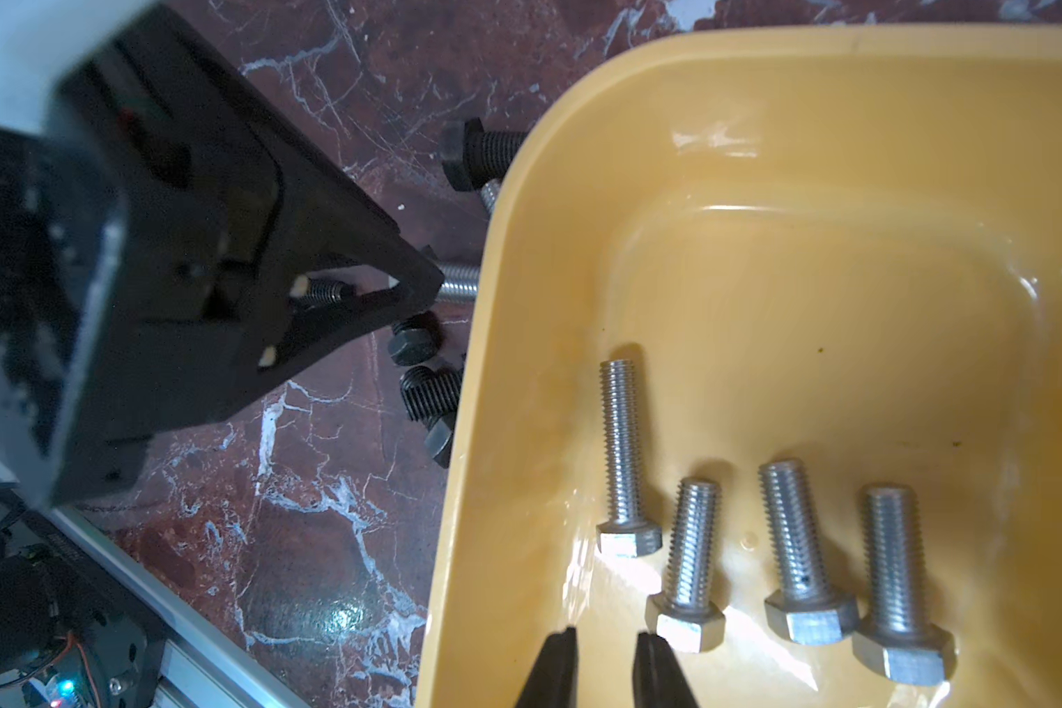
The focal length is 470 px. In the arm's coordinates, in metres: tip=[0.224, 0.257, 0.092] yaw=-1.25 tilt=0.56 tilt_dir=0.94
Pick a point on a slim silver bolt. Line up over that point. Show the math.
Slim silver bolt: at (629, 534)
Spot straight below the gripper: (673, 541)
Offset right in the picture: about -0.014 m
Offset up in the picture: about 0.003 m
Picture right, in the arm's axes = (cos(yaw), sin(yaw)) = (cos(-1.25), sin(-1.25)) = (0.315, -0.949)
Picture up, in the arm's axes = (-sin(yaw), cos(yaw)) = (0.949, 0.315)
Move = offset right * picture right + offset up * picture up = -0.014 * (0.315, -0.949) + 0.003 * (0.949, 0.315) = (-0.002, 0.014) m
Target = tip + move = (0.224, 0.257) + (-0.002, 0.014) = (0.222, 0.271) m
Length of the move = sqrt((-0.002)^2 + 0.014^2) = 0.014 m
Already lined up (within 0.02 m)? 0.014 < 0.02, so yes
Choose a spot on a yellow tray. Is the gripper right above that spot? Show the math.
Yellow tray: at (927, 252)
Spot straight below the gripper: (673, 541)
Offset right in the picture: about 0.075 m
Offset up in the picture: about 0.088 m
Picture right, in the arm's axes = (cos(yaw), sin(yaw)) = (cos(-1.25), sin(-1.25)) = (0.315, -0.949)
Picture up, in the arm's axes = (-sin(yaw), cos(yaw)) = (0.949, 0.315)
Move = offset right * picture right + offset up * picture up = 0.075 * (0.315, -0.949) + 0.088 * (0.949, 0.315) = (0.107, -0.043) m
Target = tip + move = (0.224, 0.257) + (0.107, -0.043) = (0.331, 0.214) m
Length of the move = sqrt(0.107^2 + (-0.043)^2) = 0.115 m
Lined up (within 0.02 m)? 0.115 >= 0.02, so no
